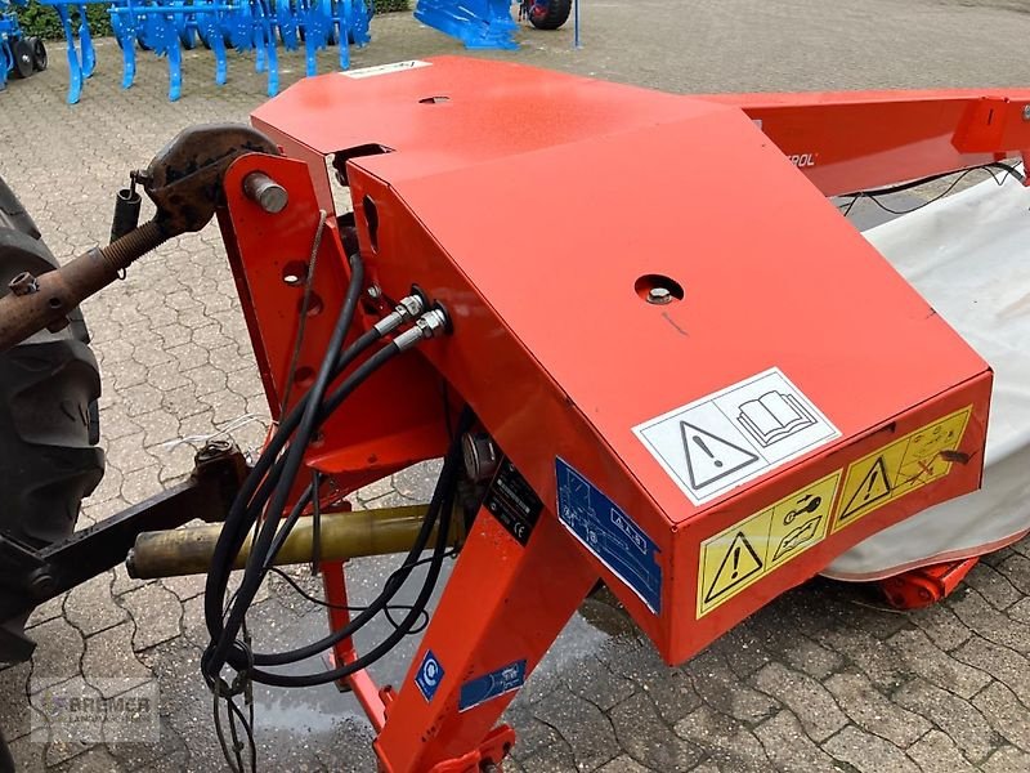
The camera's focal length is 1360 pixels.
Q1. How big is the warning sticker located at (734, 434) along its longest side (feet)?
A1. 0.5 ft

Q2. If I'm looking through this camera, how far away is the warning sticker located at (734, 434) (feet)?
A2. 4.1 ft

Q3. Looking at this photo, is the blue label located at (609, 535) or the grey paving stone located at (949, 716) farther from where the picture was taken?
A3. The grey paving stone

